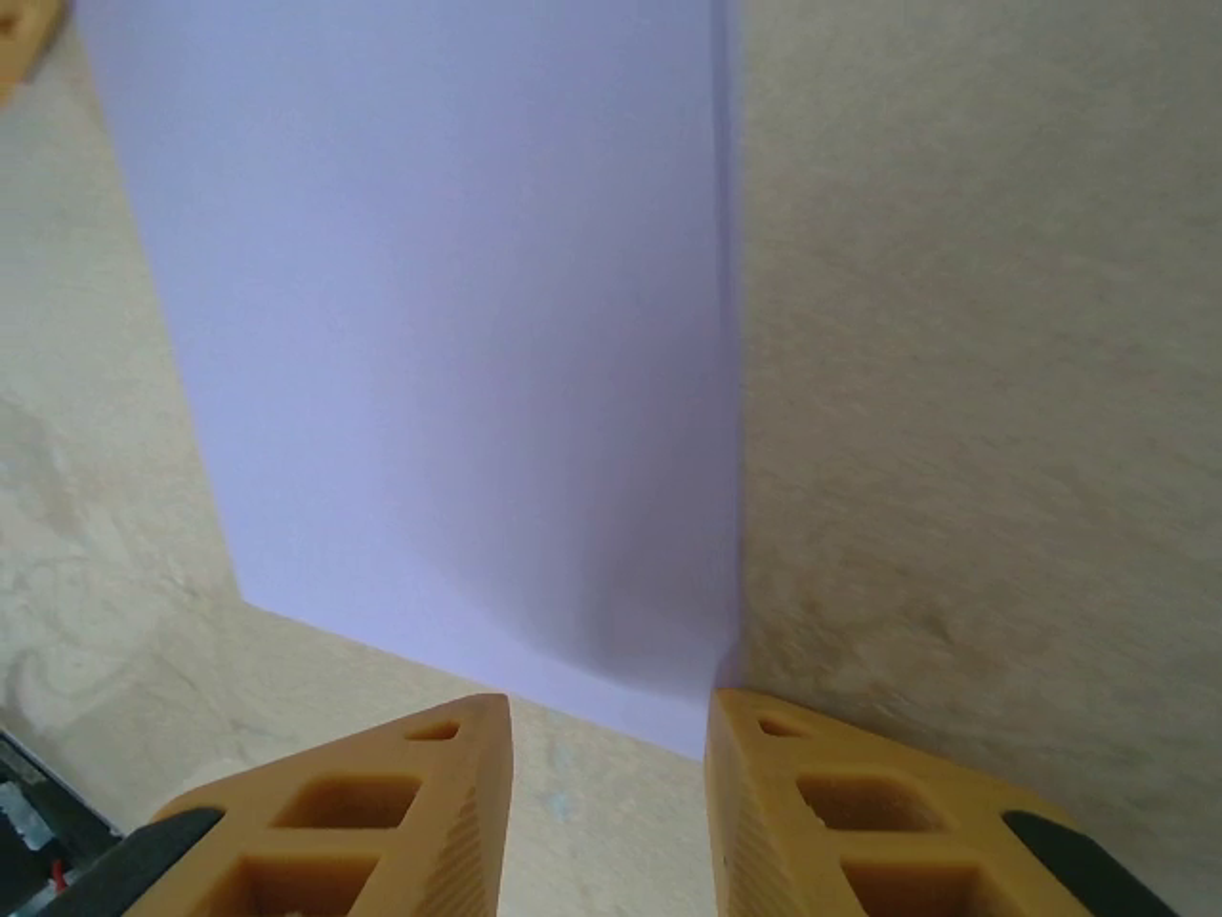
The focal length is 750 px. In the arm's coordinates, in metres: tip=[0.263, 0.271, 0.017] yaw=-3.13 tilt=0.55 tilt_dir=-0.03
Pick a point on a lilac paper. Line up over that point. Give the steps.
Lilac paper: at (434, 224)
Going straight down, the gripper lands at: (640, 690)
Offset right in the picture ~ -0.025 m
Offset up in the picture ~ 0.058 m
Picture right, in the arm's axes = (cos(yaw), sin(yaw)) = (cos(-3.13), sin(-3.13)) = (-1.000, -0.012)
Picture up, in the arm's axes = (-sin(yaw), cos(yaw)) = (0.012, -1.000)
Move = offset right * picture right + offset up * picture up = -0.025 * (-1.000, -0.012) + 0.058 * (0.012, -1.000) = (0.026, -0.058) m
New position = tip + move = (0.263, 0.271) + (0.026, -0.058) = (0.289, 0.213) m
Length of the move = sqrt(0.026**2 + (-0.058)**2) = 0.064 m
Lined up already (within 0.02 m)? 0.064 >= 0.02, so no
